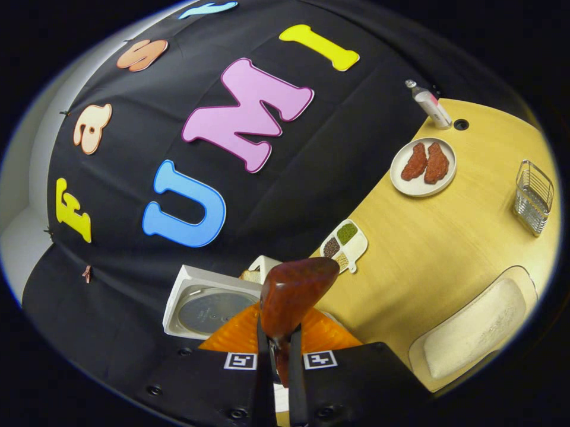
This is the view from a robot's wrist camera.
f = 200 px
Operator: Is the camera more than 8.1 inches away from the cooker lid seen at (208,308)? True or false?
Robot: True.
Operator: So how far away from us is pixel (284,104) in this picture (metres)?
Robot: 0.508
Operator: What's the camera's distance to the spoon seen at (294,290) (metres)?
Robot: 0.078
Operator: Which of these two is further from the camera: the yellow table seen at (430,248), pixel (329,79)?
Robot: pixel (329,79)
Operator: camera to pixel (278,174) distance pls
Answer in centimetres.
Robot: 60.7
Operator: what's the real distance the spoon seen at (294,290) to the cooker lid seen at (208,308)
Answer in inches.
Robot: 13.7
